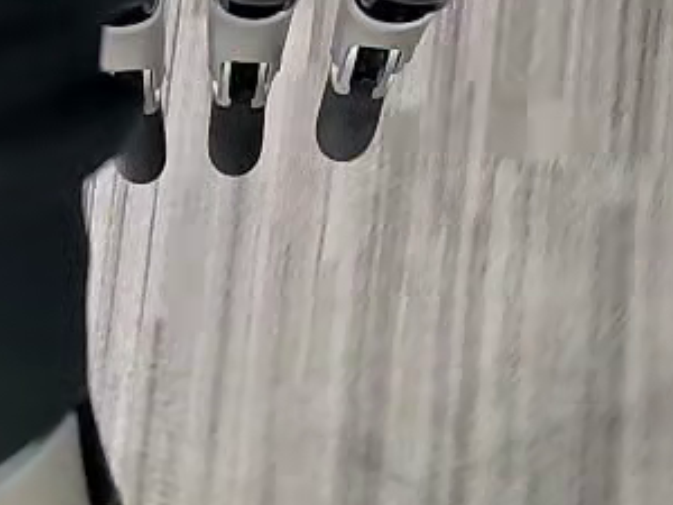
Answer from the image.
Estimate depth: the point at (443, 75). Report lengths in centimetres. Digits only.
65.5

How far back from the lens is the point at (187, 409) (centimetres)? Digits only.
71.6

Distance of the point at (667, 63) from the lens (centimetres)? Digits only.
60.5

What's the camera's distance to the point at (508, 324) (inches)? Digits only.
24.8

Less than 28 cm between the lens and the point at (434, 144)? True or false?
False

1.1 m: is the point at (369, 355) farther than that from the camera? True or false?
False

